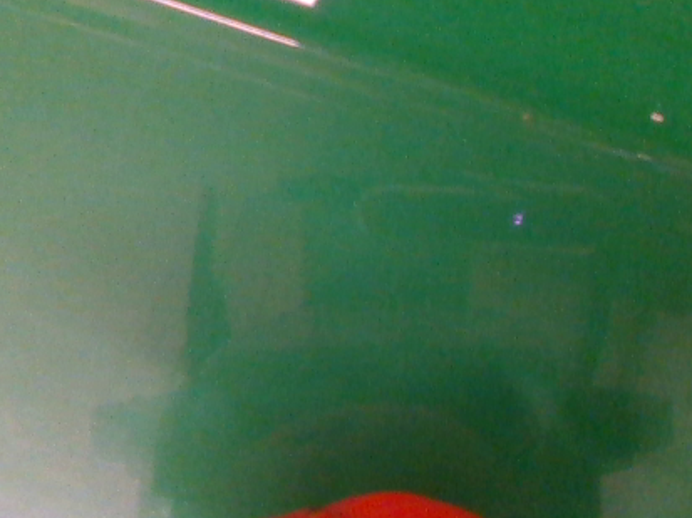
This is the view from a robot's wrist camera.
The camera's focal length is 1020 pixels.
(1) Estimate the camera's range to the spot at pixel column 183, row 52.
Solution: 17.4 cm
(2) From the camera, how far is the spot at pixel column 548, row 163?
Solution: 17.2 cm
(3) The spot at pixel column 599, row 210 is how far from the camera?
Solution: 17.2 cm
